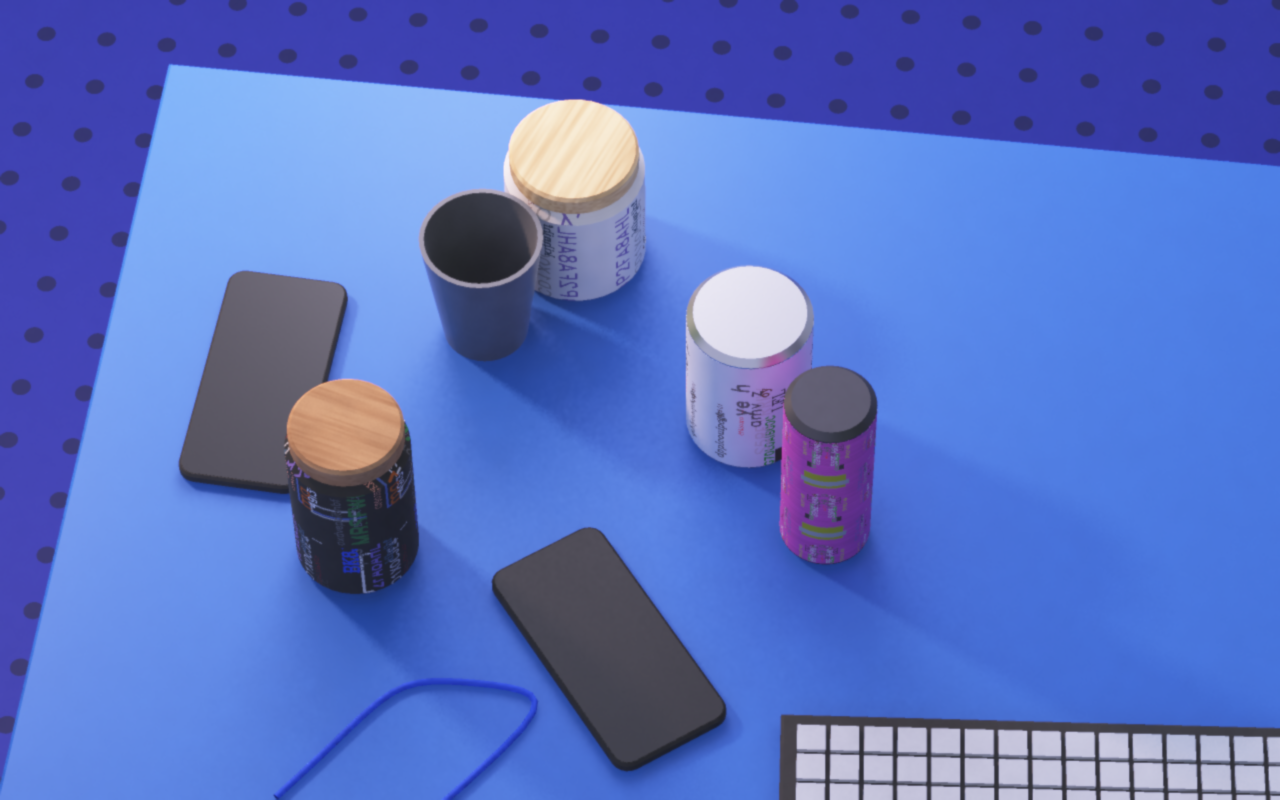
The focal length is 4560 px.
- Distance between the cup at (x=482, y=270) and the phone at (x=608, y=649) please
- 0.27 m.
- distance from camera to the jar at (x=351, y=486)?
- 2.57 m.
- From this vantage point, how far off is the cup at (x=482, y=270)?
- 2.77 m.
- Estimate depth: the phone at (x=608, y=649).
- 2.63 m.
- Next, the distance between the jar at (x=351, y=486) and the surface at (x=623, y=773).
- 0.22 m.
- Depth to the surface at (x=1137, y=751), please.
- 2.58 m.
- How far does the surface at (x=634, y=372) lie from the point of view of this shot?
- 2.75 m.
